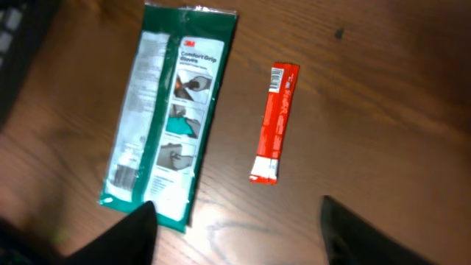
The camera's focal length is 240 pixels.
Operator: Verify: TCP axis passes within 0.05 m of the red packet at (x=263, y=174). Yes or no?
Robot: No
